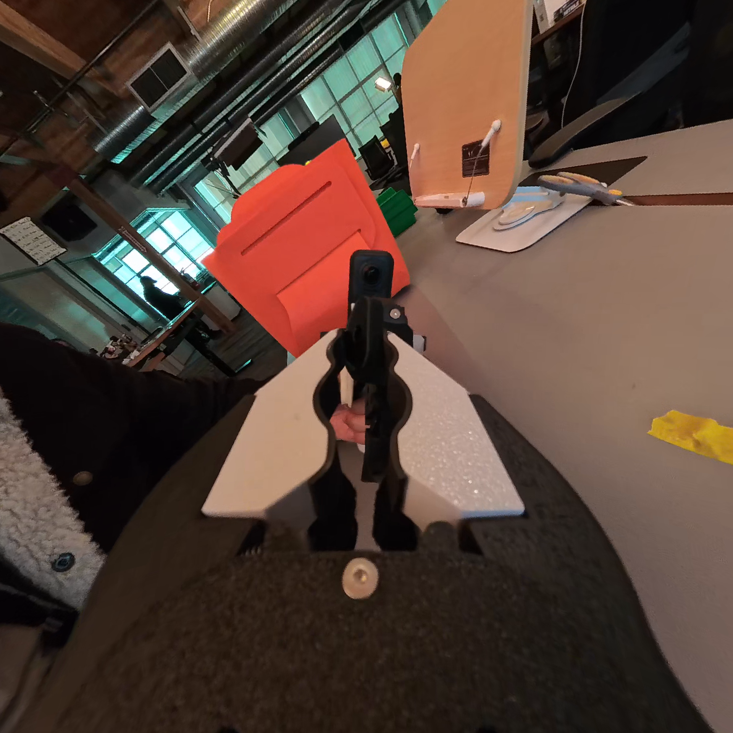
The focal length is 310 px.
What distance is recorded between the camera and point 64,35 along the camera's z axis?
3.097m

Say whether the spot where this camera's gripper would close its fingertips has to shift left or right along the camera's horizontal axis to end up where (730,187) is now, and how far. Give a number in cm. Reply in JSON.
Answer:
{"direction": "right", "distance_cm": 38.7}

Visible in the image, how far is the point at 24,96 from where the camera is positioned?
3.250m

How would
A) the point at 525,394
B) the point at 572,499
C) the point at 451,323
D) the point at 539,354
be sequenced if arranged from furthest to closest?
the point at 451,323 > the point at 539,354 > the point at 525,394 > the point at 572,499

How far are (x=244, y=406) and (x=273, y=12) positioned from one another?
5597 mm

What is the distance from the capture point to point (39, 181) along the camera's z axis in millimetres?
3948

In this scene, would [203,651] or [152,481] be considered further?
[152,481]

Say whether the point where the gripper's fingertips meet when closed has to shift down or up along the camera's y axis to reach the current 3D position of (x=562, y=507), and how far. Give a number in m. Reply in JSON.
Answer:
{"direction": "down", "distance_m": 0.044}

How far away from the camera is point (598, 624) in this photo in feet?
0.156

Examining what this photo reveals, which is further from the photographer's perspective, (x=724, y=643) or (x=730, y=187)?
(x=730, y=187)

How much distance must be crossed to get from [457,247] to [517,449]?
63.6 cm

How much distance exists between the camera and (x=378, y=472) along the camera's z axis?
189 mm

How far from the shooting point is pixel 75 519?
27.6 cm

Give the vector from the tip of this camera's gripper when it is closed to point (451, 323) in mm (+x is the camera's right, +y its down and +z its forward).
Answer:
(125, -48, 297)

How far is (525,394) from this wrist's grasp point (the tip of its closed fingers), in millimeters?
211

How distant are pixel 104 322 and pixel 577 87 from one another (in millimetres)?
5979

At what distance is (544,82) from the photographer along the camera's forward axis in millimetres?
2596

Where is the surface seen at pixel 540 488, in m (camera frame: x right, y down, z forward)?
(0.038, 0.027, 0.068)

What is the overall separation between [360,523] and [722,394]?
0.958ft

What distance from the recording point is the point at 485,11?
33.5cm

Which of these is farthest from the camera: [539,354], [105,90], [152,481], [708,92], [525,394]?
[105,90]

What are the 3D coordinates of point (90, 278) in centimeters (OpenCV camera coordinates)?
(-426.5, -135.3, 474.9)

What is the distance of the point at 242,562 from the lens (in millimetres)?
52

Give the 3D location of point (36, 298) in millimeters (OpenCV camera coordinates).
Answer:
(-4303, -883, 4010)

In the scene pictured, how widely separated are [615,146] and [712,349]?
523 mm

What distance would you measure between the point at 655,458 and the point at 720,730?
12.5 centimetres

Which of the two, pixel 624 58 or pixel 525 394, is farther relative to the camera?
pixel 624 58
